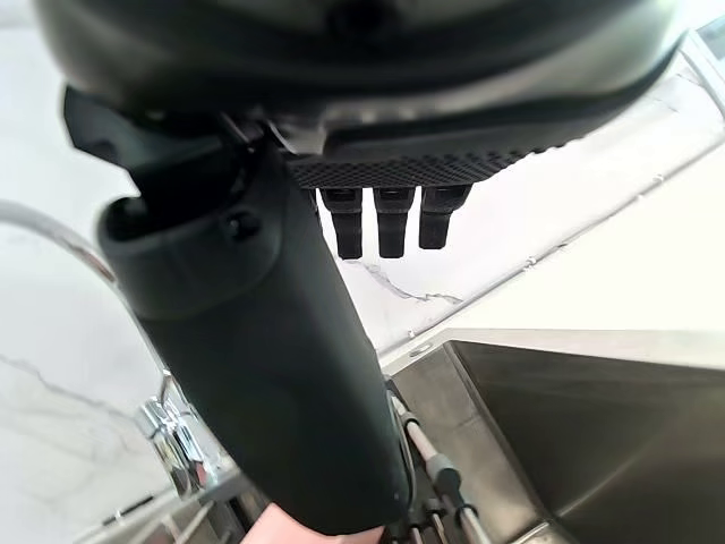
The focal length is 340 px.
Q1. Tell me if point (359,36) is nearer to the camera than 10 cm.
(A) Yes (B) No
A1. (A) Yes

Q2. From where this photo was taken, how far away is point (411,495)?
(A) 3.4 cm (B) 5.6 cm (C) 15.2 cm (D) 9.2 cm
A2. (D) 9.2 cm

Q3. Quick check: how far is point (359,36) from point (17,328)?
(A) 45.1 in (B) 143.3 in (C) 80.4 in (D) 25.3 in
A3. (D) 25.3 in

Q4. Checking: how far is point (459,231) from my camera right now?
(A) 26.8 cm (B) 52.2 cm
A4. (B) 52.2 cm

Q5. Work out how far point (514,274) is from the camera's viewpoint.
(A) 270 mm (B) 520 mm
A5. (B) 520 mm

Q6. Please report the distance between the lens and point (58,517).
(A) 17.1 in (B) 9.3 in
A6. (A) 17.1 in

